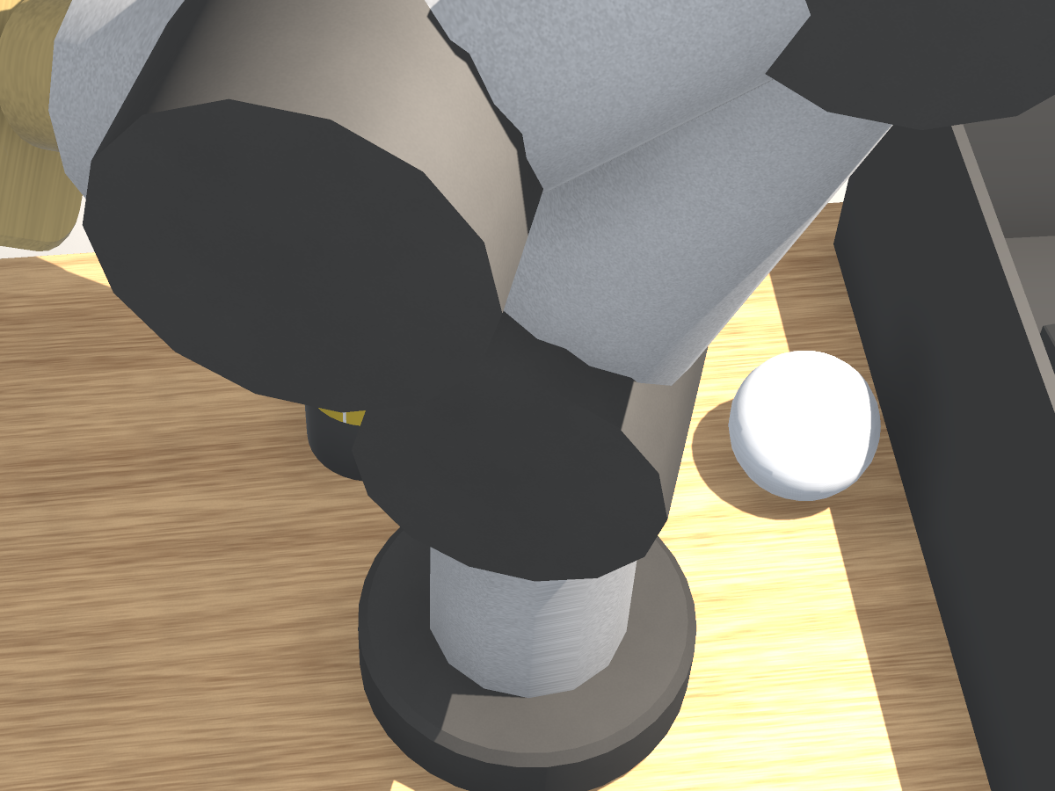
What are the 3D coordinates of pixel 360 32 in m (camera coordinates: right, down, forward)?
(-0.038, -0.084, 0.448)

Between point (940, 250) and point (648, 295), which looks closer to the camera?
point (648, 295)

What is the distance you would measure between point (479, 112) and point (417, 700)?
358 millimetres

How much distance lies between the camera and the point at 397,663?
77.3cm

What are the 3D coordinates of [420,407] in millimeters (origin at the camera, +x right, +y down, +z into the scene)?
(-34, 4, 613)

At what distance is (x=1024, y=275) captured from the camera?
38.10 inches

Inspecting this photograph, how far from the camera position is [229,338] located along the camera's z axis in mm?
496

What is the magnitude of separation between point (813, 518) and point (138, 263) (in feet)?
1.501

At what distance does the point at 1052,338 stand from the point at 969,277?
0.438 feet

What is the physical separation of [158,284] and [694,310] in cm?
17.1

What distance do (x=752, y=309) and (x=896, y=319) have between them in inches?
3.57

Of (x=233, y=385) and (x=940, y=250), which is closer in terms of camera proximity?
(x=940, y=250)

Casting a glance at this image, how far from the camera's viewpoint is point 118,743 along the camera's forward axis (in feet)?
2.574

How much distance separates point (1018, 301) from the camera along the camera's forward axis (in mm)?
728

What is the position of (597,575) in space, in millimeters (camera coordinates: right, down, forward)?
(24, 61, 660)

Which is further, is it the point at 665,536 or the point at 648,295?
the point at 665,536

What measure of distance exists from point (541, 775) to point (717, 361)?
0.252 m

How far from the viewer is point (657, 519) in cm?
62.8

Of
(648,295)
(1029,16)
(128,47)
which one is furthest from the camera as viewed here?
(648,295)

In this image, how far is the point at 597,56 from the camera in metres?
0.461

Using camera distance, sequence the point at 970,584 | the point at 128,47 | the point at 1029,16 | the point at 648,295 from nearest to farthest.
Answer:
the point at 1029,16
the point at 128,47
the point at 648,295
the point at 970,584

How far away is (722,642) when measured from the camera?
2.713 ft

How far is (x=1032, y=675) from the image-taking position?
0.732 m
